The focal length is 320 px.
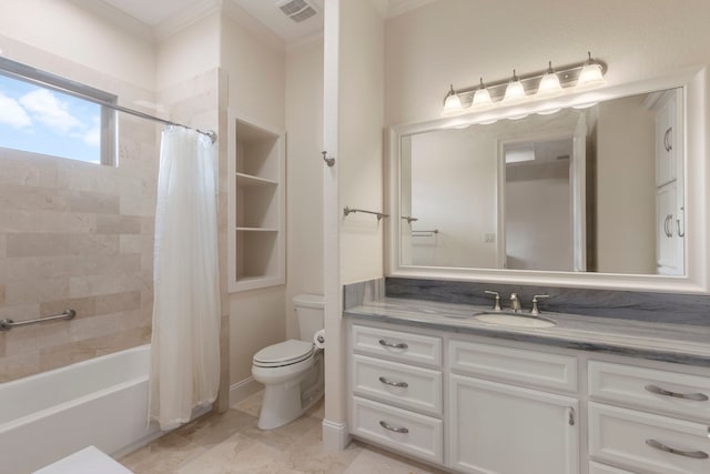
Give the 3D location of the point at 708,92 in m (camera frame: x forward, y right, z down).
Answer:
(1.42, 1.56, -0.64)

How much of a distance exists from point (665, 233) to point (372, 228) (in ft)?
4.81

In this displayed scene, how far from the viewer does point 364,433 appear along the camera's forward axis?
69.4 inches

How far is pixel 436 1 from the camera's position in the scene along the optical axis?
2068 mm

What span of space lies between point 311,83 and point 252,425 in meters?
2.57

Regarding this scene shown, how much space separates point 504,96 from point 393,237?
1.07 metres

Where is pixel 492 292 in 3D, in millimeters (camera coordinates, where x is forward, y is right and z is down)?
(1850, 788, 319)

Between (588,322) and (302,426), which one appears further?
(302,426)

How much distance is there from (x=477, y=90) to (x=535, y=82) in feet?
0.99

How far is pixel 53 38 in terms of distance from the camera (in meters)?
2.05

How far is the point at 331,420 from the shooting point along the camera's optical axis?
1.83 m

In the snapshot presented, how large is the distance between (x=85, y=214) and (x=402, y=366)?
2.24 m

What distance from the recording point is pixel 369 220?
2.06m

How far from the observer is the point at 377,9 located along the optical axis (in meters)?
2.15

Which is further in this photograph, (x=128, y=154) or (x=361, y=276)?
(x=128, y=154)

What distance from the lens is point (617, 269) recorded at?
1597 millimetres

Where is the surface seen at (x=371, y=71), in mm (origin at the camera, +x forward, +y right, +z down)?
(2096, 105, -1078)

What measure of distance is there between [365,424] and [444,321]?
0.75 meters

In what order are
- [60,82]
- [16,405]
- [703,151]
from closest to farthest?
[703,151] < [16,405] < [60,82]

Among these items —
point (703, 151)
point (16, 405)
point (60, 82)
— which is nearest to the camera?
point (703, 151)

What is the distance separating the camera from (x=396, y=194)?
7.13 ft

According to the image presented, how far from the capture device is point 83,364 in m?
2.06

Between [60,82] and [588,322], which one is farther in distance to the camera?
[60,82]
